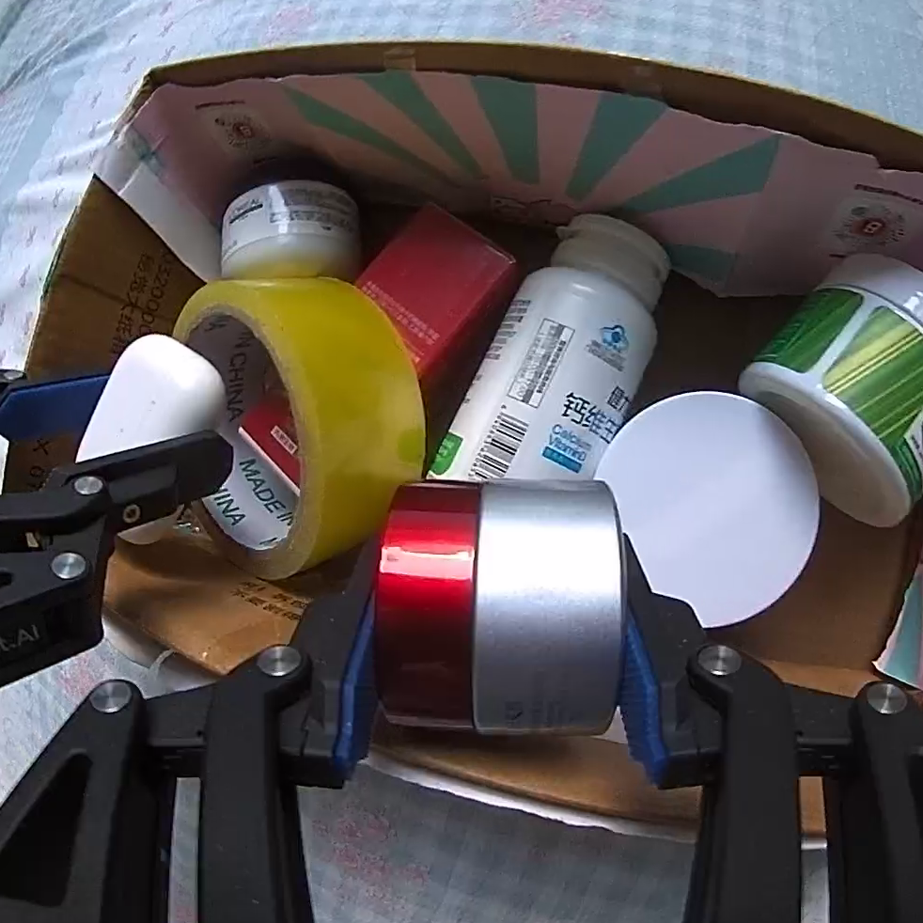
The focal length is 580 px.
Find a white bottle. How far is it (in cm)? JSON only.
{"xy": [547, 401], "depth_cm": 16.3}
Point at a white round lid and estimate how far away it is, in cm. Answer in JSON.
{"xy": [709, 477], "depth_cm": 15.4}
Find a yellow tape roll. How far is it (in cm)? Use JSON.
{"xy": [338, 354], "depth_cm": 16.0}
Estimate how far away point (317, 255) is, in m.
0.187
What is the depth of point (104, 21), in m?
0.348
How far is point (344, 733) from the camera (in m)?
0.069
